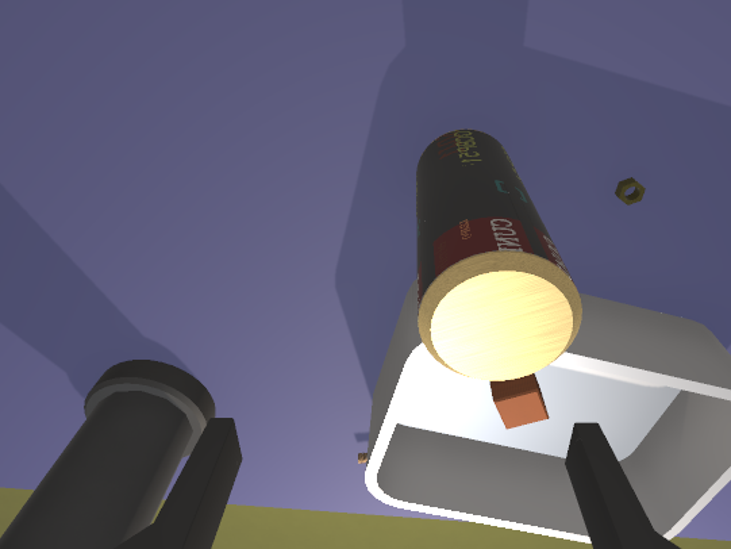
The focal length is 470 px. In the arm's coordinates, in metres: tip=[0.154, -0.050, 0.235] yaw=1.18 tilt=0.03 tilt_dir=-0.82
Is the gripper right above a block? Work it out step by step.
Block: pixel (519, 400)
Where the gripper would land: (408, 196)
Gap right in the picture ≈ 0.074 m
Gap up in the picture ≈ -0.130 m
Picture right, in the arm's axes = (cos(yaw), sin(yaw)) = (cos(1.18), sin(1.18)) = (0.381, 0.925)
Picture up, in the arm's axes = (-sin(yaw), cos(yaw)) = (-0.925, 0.381)
Move = gap right * picture right + gap up * picture up = 0.074 * (0.381, 0.925) + (-0.130) * (-0.925, 0.381) = (0.148, 0.019) m
Goal = tip + move = (0.154, -0.050) + (0.148, 0.019) = (0.302, -0.031) m
Length of the move = sqrt(0.148^2 + 0.019^2) = 0.149 m
Lined up (within 0.02 m)? 0.149 >= 0.02, so no
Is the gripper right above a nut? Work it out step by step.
Nut: pixel (634, 195)
Where the gripper would land: (408, 196)
Gap right in the picture ≈ 0.129 m
Gap up in the picture ≈ 0.004 m
Picture right, in the arm's axes = (cos(yaw), sin(yaw)) = (cos(1.18), sin(1.18)) = (0.381, 0.925)
Picture up, in the arm's axes = (-sin(yaw), cos(yaw)) = (-0.925, 0.381)
Move = gap right * picture right + gap up * picture up = 0.129 * (0.381, 0.925) + 0.004 * (-0.925, 0.381) = (0.045, 0.121) m
Goal = tip + move = (0.154, -0.050) + (0.045, 0.121) = (0.199, 0.071) m
Length of the move = sqrt(0.045^2 + 0.121^2) = 0.129 m
Lined up (within 0.02 m)? 0.129 >= 0.02, so no
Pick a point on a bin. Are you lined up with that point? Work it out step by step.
Bin: pixel (524, 464)
Where the gripper would land: (408, 196)
Gap right in the picture ≈ 0.092 m
Gap up in the picture ≈ -0.217 m
Picture right, in the arm's axes = (cos(yaw), sin(yaw)) = (cos(1.18), sin(1.18)) = (0.381, 0.925)
Picture up, in the arm's axes = (-sin(yaw), cos(yaw)) = (-0.925, 0.381)
Move = gap right * picture right + gap up * picture up = 0.092 * (0.381, 0.925) + (-0.217) * (-0.925, 0.381) = (0.236, 0.002) m
Goal = tip + move = (0.154, -0.050) + (0.236, 0.002) = (0.390, -0.048) m
Length of the move = sqrt(0.236^2 + 0.002^2) = 0.236 m
Lined up (within 0.02 m)? 0.236 >= 0.02, so no
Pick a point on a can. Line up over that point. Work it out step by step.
Can: pixel (487, 264)
Where the gripper would land: (408, 196)
Gap right in the picture ≈ 0.025 m
Gap up in the picture ≈ 0.039 m (measured in the arm's xy plane; from this camera angle, the point appears below the landing spot)
Picture right, in the arm's axes = (cos(yaw), sin(yaw)) = (cos(1.18), sin(1.18)) = (0.381, 0.925)
Picture up, in the arm's axes = (-sin(yaw), cos(yaw)) = (-0.925, 0.381)
Move = gap right * picture right + gap up * picture up = 0.025 * (0.381, 0.925) + 0.039 * (-0.925, 0.381) = (-0.027, 0.038) m
Goal = tip + move = (0.154, -0.050) + (-0.027, 0.038) = (0.127, -0.012) m
Length of the move = sqrt((-0.027)^2 + 0.038^2) = 0.047 m
Lined up before the move (within 0.02 m)? 0.047 >= 0.02, so no
